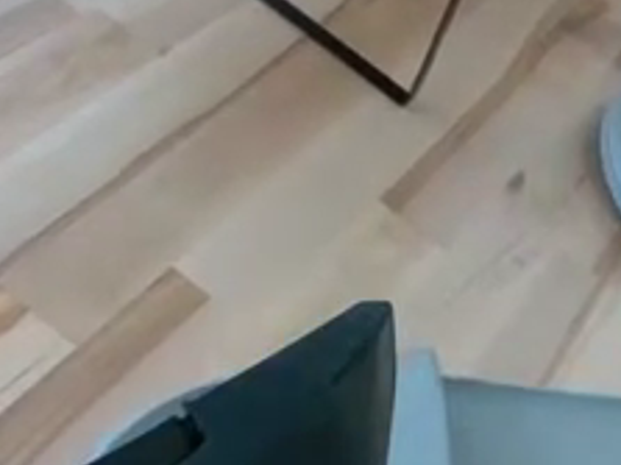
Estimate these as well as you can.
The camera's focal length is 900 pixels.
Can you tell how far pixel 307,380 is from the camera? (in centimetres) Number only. 8.5
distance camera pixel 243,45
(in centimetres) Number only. 48.0
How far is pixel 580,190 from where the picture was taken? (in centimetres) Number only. 46.5
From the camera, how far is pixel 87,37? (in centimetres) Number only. 46.6
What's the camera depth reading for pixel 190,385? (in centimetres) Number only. 38.3
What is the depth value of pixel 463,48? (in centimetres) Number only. 50.7
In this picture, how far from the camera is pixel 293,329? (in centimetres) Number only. 40.1
